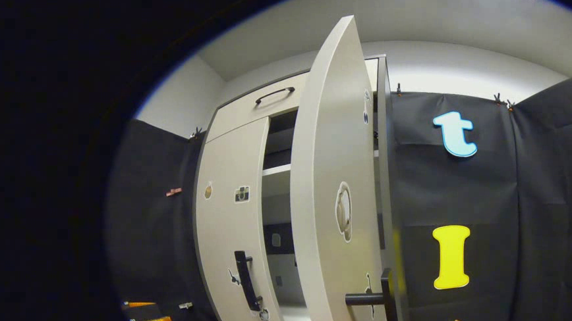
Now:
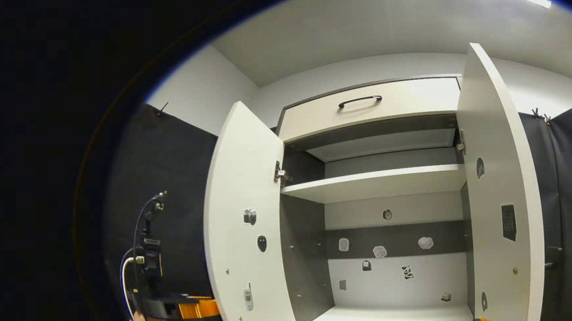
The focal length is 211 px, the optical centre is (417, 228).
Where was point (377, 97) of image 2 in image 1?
[290, 89]
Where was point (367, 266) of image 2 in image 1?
hidden
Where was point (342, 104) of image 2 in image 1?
[259, 99]
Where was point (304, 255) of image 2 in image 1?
hidden
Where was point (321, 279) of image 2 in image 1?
hidden
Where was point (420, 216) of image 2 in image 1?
hidden
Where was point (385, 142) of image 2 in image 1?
hidden
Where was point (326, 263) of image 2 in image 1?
hidden
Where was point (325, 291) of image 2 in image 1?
hidden
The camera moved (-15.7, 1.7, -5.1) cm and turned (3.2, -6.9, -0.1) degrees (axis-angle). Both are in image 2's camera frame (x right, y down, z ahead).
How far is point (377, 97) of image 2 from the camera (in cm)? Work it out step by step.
In image 1: (290, 89)
Lens distortion: too large to triangulate
Depth ≈ 42.5 cm
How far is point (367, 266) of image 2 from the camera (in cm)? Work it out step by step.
In image 1: hidden, so can't triangulate
Depth ≈ 74.5 cm
